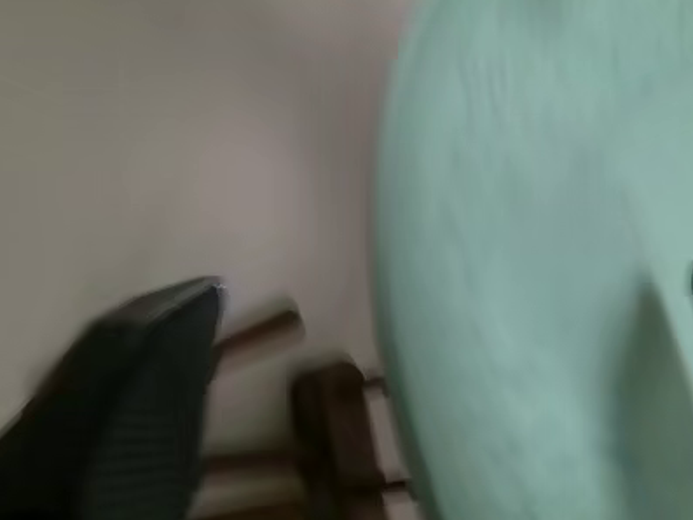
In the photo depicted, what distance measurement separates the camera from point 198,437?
0.292 ft

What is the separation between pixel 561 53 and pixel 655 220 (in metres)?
0.03

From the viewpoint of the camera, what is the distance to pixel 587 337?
0.10m

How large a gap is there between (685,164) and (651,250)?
2.1 centimetres

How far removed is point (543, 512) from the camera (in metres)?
0.09

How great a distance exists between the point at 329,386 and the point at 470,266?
0.555 feet

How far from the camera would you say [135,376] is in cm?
7.0

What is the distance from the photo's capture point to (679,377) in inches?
4.22

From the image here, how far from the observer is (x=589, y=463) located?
98mm

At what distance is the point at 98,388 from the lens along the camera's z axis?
2.67 inches

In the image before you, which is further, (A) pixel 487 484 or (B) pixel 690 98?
(B) pixel 690 98

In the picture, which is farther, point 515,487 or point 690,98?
point 690,98

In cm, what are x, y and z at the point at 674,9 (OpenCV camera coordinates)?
(6.3, -4.8, 12.6)

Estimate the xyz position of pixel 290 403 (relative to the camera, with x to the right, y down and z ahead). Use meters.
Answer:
(-0.021, 0.055, 0.267)

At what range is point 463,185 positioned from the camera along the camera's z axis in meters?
0.10

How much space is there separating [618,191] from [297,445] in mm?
177
